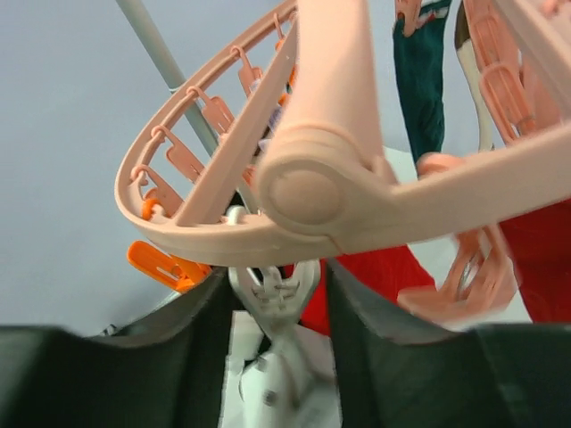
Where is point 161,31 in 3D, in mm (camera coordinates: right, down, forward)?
(-213, -321, 604)

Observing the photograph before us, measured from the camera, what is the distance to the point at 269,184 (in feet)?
0.270

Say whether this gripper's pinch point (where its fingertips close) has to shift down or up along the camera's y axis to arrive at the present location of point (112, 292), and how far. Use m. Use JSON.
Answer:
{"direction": "down", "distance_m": 0.142}

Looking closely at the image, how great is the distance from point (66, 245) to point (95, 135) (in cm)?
21.0

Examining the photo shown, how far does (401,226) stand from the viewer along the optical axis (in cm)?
8.9

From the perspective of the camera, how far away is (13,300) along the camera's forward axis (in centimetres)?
61.3

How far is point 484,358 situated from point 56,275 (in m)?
0.761

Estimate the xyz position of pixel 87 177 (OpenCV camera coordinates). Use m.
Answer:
(-0.348, -0.066, 0.615)

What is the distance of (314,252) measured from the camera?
100 mm

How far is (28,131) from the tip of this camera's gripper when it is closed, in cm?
57.4

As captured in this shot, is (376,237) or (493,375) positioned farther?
(376,237)

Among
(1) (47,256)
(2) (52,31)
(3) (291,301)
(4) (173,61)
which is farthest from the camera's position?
(1) (47,256)

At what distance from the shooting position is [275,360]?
0.453 feet

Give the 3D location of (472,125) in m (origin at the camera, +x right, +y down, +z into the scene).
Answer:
(0.350, -0.167, 0.643)

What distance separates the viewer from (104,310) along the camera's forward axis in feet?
2.388

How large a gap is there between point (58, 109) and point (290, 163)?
615 millimetres

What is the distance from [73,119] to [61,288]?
31.8 centimetres

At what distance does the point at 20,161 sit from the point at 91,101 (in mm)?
145

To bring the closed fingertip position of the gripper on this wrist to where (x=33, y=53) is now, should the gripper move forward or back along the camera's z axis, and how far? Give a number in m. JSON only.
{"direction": "forward", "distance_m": 0.358}

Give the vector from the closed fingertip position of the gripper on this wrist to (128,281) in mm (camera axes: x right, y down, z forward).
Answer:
(-328, 120, 588)

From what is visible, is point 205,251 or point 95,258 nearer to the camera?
point 205,251

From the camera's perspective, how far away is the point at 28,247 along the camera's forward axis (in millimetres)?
596

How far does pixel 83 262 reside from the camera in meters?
0.664

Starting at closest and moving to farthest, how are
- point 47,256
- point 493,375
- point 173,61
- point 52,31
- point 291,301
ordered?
point 493,375 → point 291,301 → point 173,61 → point 52,31 → point 47,256

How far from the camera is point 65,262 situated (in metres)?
0.644

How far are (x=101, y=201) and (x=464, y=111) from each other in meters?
0.691

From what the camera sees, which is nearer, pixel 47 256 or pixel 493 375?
pixel 493 375
